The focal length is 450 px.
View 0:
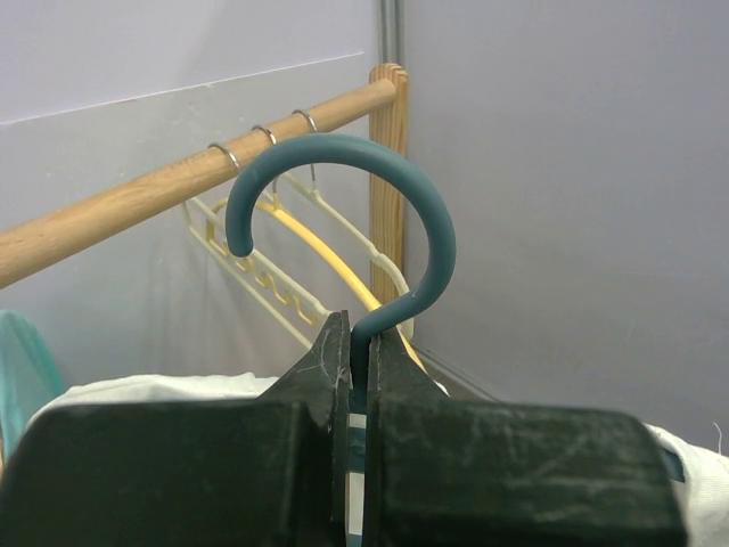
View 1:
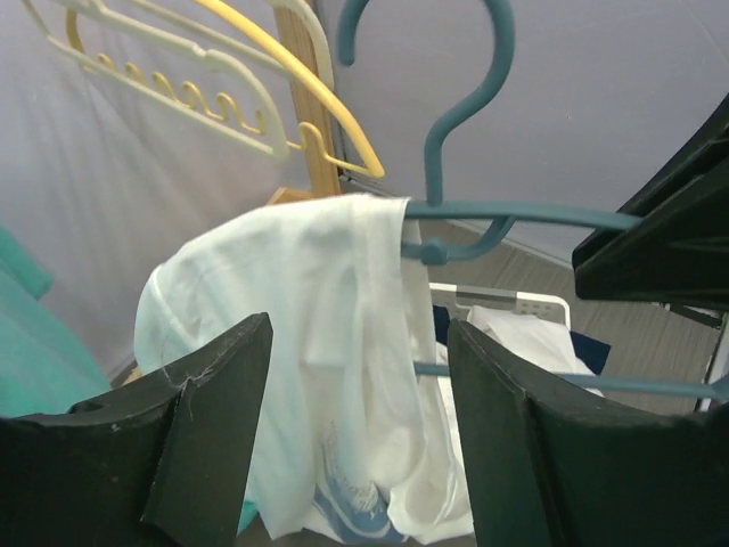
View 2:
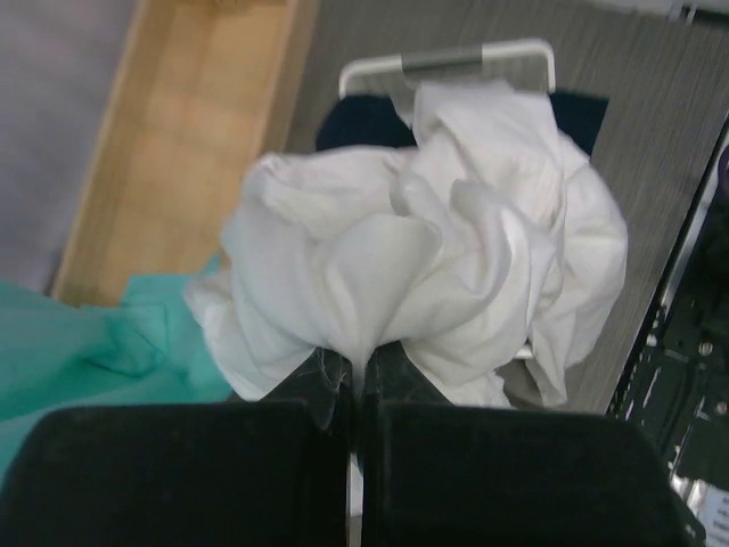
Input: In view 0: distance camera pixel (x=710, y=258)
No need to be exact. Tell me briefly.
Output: Close to 512 mm.
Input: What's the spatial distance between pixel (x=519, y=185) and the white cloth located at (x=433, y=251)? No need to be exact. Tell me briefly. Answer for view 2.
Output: About 213 mm, straight-line.
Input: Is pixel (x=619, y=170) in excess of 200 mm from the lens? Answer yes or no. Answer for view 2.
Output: Yes.
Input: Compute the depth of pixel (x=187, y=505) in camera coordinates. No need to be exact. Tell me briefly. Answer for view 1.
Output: Pixel (x=187, y=505) sits about 80 mm away.
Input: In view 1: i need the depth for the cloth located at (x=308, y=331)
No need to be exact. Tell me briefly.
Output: 217 mm or so.
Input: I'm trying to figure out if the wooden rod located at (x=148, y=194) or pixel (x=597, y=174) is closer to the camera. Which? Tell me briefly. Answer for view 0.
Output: Going with the wooden rod located at (x=148, y=194).
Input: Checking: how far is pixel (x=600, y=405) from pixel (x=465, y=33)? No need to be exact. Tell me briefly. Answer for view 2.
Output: ~442 mm
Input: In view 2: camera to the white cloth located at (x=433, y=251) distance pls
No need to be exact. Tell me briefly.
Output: Roughly 120 mm from the viewpoint.
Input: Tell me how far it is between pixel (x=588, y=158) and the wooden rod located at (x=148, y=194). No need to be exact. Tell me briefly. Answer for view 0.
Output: roughly 517 mm
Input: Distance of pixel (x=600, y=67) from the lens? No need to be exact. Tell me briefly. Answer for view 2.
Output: Around 485 mm.
